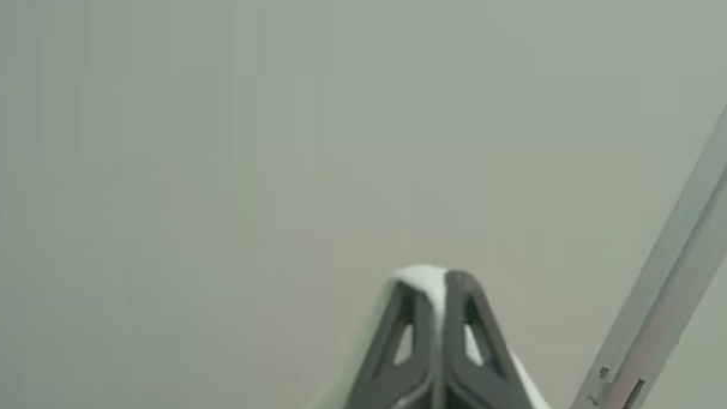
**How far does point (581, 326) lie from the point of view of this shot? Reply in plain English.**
The distance from the camera to point (581, 326) is 50 centimetres.

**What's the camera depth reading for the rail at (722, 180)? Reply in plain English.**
The camera sees the rail at (722, 180) at a depth of 50 centimetres.

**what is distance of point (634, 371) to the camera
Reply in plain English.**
The distance between the lens and point (634, 371) is 52 centimetres.

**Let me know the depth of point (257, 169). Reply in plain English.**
Relative to the camera, point (257, 169) sits at a depth of 46 centimetres.

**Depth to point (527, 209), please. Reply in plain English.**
From the look of it, point (527, 209) is 48 centimetres from the camera.

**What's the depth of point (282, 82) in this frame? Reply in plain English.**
From where the picture was taken, point (282, 82) is about 45 centimetres away.

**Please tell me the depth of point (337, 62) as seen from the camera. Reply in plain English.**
Point (337, 62) is at a depth of 45 centimetres.

